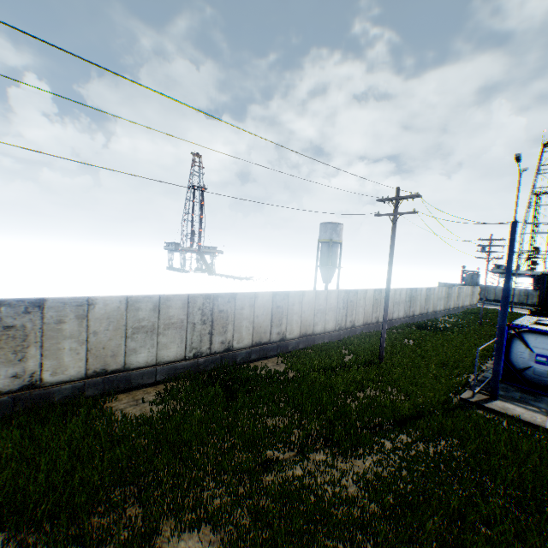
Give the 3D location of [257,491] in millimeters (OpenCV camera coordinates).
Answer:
(-396, 5143, 6492)

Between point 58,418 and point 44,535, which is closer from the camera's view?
point 44,535

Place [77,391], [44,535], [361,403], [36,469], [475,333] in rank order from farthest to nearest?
[475,333] > [361,403] > [77,391] > [36,469] > [44,535]

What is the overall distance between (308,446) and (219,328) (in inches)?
267

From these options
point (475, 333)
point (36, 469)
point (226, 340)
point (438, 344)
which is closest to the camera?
point (36, 469)

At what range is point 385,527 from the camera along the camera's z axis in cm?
569

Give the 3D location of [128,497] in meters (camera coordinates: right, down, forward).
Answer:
(-3.24, 4.97, 6.11)

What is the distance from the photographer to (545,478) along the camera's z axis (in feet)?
24.1

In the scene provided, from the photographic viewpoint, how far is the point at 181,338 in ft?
39.2

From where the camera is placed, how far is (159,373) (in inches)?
450

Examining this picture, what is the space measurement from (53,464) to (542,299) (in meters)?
33.0

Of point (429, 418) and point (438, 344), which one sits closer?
point (429, 418)

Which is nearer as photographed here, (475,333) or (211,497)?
(211,497)

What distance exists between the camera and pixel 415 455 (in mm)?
8148

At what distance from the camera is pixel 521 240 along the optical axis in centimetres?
6462

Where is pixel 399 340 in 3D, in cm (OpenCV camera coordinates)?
(952, 504, 2080)

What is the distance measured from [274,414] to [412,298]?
22.9m

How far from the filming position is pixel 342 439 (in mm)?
8367

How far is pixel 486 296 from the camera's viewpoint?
56625 mm

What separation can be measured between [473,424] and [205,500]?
893 cm

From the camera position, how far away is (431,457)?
8.10 meters

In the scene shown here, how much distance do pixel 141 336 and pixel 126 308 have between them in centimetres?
132

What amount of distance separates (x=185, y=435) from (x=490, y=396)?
42.0ft
